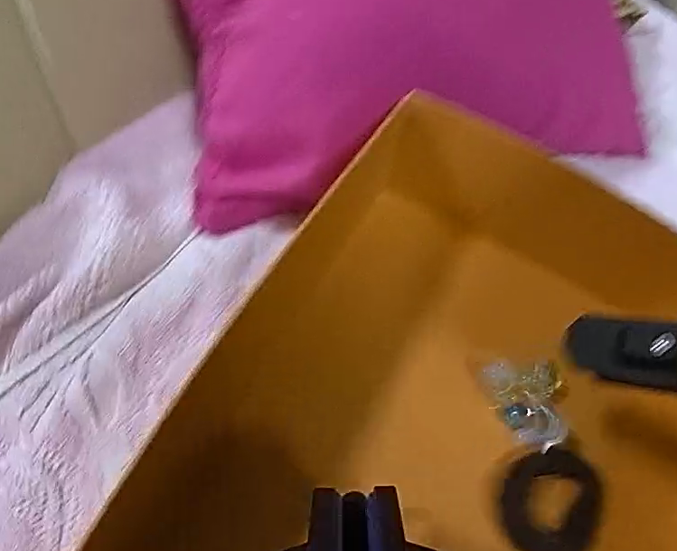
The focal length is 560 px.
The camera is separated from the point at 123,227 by 23.4 cm.
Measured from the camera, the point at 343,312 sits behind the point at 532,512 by 4.6 cm.
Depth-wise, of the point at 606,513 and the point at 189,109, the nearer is the point at 606,513.
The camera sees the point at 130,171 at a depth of 25.2 cm.
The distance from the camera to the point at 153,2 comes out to 26.1 cm.
